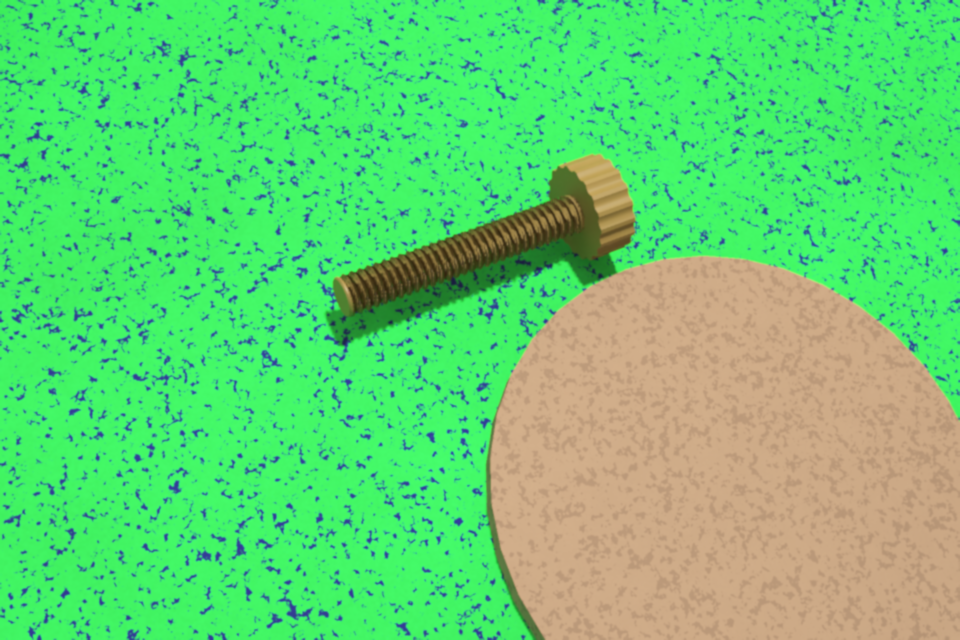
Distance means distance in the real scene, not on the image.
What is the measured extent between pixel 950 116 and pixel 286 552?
0.579 ft

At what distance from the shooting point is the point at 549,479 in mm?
264

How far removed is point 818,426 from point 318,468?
0.096m

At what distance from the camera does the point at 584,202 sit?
27.7cm

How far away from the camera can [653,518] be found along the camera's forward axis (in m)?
0.266

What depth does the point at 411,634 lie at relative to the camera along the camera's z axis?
252mm

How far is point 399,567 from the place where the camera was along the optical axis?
0.840 ft

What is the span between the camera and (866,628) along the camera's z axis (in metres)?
0.265

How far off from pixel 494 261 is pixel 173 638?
0.293 ft

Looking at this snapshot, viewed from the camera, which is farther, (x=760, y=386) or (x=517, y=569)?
(x=760, y=386)

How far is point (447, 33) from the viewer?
1.002 ft

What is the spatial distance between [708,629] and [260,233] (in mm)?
110

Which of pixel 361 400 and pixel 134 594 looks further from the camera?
pixel 361 400

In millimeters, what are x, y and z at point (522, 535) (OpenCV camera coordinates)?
(7, 38, 259)

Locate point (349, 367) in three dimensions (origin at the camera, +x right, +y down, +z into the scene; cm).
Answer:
(-2.4, 0.9, 27.0)

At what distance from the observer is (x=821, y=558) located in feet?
0.884

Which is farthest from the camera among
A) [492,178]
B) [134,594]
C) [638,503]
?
[492,178]
